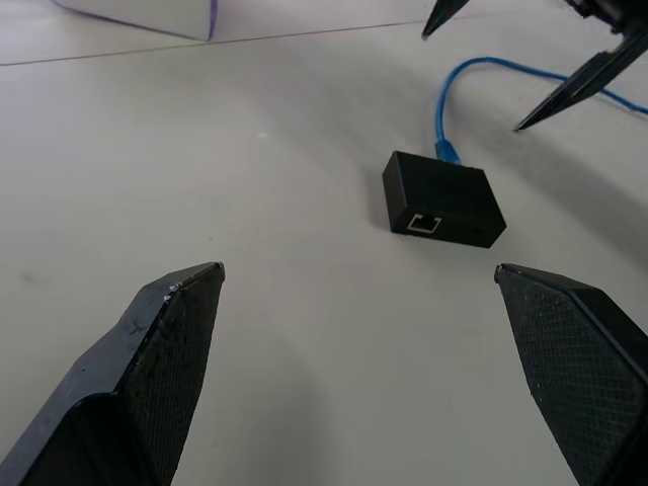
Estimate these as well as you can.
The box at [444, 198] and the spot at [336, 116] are 9.2 centimetres apart.
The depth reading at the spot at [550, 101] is 21.3 centimetres.
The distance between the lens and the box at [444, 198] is 19.2 centimetres.
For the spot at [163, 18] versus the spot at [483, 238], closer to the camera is the spot at [483, 238].
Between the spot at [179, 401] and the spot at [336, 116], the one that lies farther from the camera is the spot at [336, 116].
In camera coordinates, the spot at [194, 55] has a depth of 24.8 centimetres.
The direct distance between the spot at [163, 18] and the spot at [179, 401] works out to 25.4 centimetres.
